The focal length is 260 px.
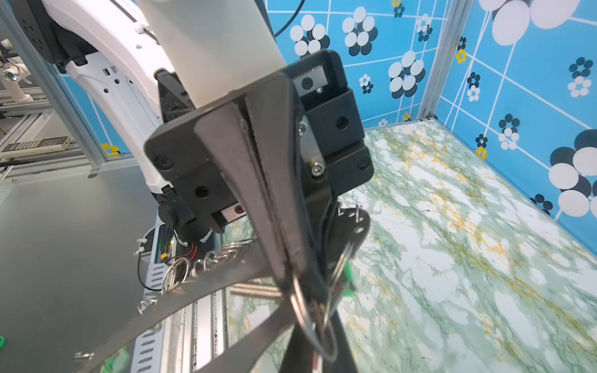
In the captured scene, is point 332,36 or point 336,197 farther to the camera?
point 332,36

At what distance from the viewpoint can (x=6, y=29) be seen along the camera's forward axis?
505mm

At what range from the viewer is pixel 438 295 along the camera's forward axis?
45.4cm

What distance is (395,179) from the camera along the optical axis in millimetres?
655

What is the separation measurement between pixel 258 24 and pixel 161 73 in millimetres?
193

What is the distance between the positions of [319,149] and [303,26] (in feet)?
2.019

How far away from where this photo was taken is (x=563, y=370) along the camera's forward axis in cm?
37.2

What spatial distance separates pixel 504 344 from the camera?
0.399m

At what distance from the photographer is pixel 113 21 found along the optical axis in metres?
0.275

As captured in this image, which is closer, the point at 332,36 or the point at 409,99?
the point at 332,36

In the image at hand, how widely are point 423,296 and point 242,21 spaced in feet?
1.594

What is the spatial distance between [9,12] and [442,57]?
1.016 metres

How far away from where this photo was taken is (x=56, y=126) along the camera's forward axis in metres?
0.837

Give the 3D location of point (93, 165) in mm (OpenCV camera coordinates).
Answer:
(-525, -54, 706)

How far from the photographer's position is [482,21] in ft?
2.133

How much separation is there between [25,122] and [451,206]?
1.251m

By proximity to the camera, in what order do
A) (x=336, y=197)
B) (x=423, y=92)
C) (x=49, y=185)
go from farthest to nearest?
(x=423, y=92) → (x=49, y=185) → (x=336, y=197)

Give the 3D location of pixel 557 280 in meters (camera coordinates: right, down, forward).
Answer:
(0.477, 0.162, 0.461)

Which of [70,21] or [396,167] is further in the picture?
[396,167]

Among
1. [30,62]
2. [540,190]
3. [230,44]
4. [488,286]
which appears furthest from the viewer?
[540,190]

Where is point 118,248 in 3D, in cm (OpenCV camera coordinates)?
(-34.8, 11.2, 54.1)

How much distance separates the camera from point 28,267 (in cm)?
51.9

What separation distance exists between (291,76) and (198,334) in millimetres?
431
